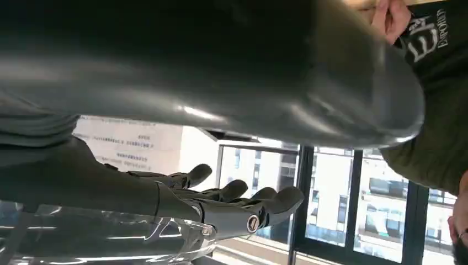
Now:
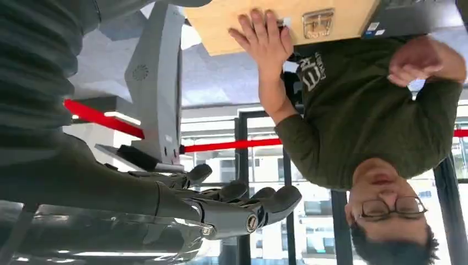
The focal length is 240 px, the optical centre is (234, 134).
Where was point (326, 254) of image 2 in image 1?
[388, 237]
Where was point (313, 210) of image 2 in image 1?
[379, 188]
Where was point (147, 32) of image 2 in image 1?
out of view
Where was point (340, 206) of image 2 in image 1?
[415, 190]
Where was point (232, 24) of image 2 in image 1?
out of view
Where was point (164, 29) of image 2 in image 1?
out of view
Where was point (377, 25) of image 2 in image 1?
out of view
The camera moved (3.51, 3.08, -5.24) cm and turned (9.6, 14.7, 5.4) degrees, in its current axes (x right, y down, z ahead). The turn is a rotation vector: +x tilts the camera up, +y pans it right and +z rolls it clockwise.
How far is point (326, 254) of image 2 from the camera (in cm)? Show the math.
In image 1: (388, 237)
Lens distortion: small
Corrected for the turn = (388, 237) rotated by (-9.6, -14.7, -5.4) degrees = (330, 260)
Shift in y = 260 - 254 = 6 px, too small to triangulate
Depth ≈ 330.0 cm
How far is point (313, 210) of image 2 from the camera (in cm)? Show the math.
In image 1: (379, 188)
Lens distortion: small
Corrected for the turn = (379, 188) rotated by (-9.6, -14.7, -5.4) degrees = (315, 213)
Shift in y = 213 - 210 = 3 px, too small to triangulate
Depth ≈ 351.1 cm
